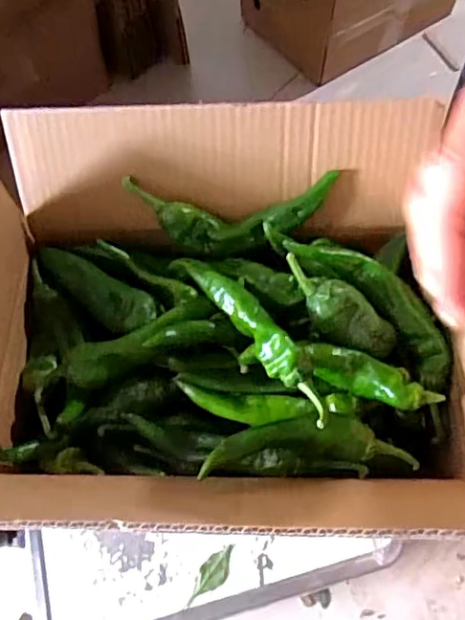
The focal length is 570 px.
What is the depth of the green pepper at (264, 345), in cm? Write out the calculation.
Edge pixels: (181, 259), (325, 425)
Real size ≈ 12.8 cm
Size in pixels = √((325 − 181)² + (425 − 259)²) = 220 px
Distance = focal length × real size / size in pixels = 570 × 12.8 / 220 = 33.2 cm
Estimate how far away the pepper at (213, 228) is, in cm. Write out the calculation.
Edge pixels: (122, 182), (339, 175)
Real size ≈ 15.0 cm
Size in pixels = √((339 − 122)² + (182 − 175)²) = 217 px
Distance = focal length × real size / size in pixels = 570 × 15.0 / 217 = 39.4 cm
